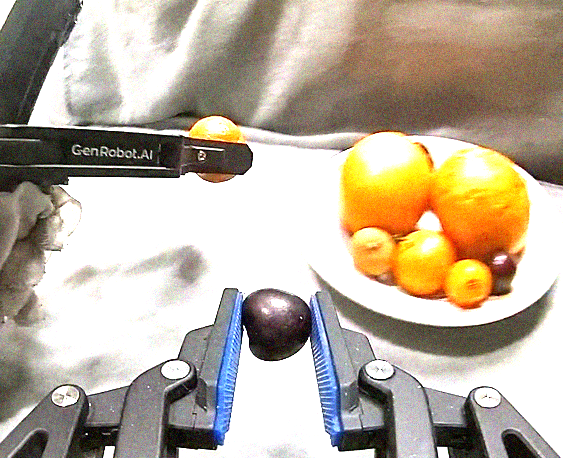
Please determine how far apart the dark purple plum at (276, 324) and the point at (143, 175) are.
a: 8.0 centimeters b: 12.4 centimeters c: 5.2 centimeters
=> a
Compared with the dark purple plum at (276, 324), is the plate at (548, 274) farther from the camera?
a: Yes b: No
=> a
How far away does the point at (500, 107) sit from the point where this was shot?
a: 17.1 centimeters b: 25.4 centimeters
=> b
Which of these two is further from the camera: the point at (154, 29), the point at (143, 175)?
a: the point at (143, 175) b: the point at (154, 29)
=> b
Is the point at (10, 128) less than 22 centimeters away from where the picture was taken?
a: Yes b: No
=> a
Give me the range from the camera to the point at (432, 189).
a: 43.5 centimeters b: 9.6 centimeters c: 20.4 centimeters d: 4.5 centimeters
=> c
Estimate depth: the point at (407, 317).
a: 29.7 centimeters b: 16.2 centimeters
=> b
